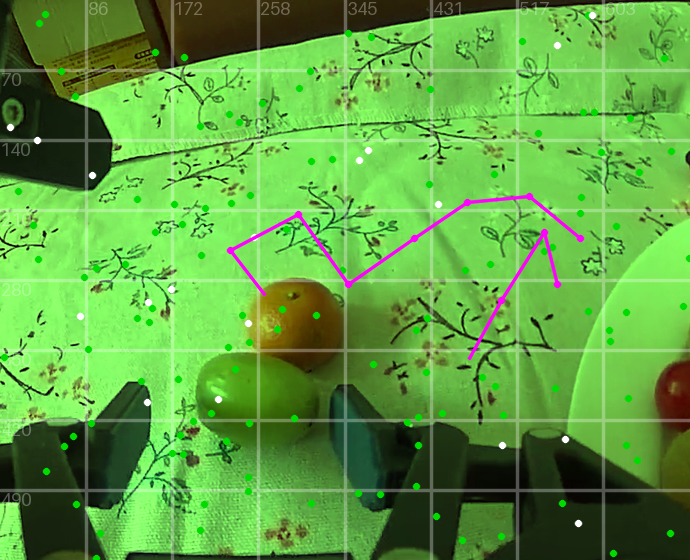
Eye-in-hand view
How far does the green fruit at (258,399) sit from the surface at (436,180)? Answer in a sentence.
Measured point to point, the surface at (436,180) and the green fruit at (258,399) are 13.3 centimeters apart.
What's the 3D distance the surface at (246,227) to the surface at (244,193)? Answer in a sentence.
The surface at (246,227) and the surface at (244,193) sit about 2.6 centimeters from each other.
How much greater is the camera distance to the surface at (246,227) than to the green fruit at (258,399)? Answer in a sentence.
The surface at (246,227) is more remote from the camera than the green fruit at (258,399) by 8.3 centimeters.
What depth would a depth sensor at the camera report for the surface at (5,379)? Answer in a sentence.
The photo places the surface at (5,379) at a depth of 19.4 centimeters.
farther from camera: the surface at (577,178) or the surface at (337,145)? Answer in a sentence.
In terms of distance to the camera, between the surface at (577,178) and the surface at (337,145) the larger belongs to the surface at (337,145).
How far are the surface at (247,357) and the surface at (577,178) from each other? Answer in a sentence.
Taking depth into account, the surface at (247,357) and the surface at (577,178) are 16.4 centimeters apart.
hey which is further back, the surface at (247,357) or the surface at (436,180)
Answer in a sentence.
Seen from the camera, of the surface at (247,357) and the surface at (436,180) the further one is the surface at (436,180).
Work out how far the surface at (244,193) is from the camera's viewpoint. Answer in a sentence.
The distance between the lens and the surface at (244,193) is 25.7 centimeters.
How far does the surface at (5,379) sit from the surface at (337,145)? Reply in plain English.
Straight-line distance, the surface at (337,145) to the surface at (5,379): 18.4 centimeters.
